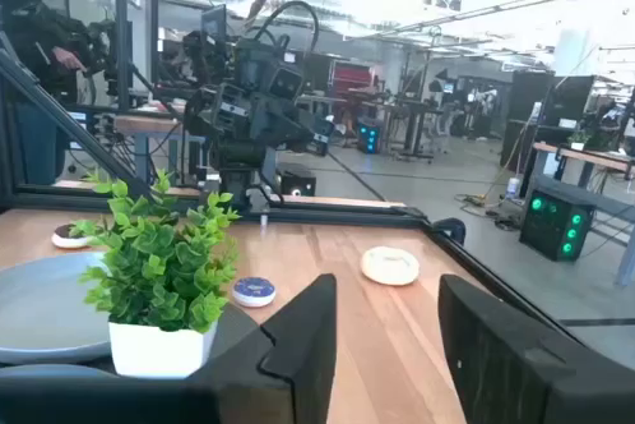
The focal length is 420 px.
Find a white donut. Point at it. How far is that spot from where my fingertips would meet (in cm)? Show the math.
Where the fingertips would meet: pixel (382, 301), depth ≈ 10.9 cm
White donut: pixel (389, 266), depth ≈ 57.1 cm
Ahead = object depth - fingertip depth = 57.1 - 10.9 = 46.2 cm
Right of the fingertips ≈ 5.5 cm
Down from the fingertips ≈ 3.1 cm
Straight-line distance = sqrt(ahead^2 + right^2 + down^2) = sqrt(46.2^2 + 5.5^2 + 3.1^2) = 46.6 cm
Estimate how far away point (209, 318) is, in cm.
28.0
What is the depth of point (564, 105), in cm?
394.8
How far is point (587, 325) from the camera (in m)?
2.512
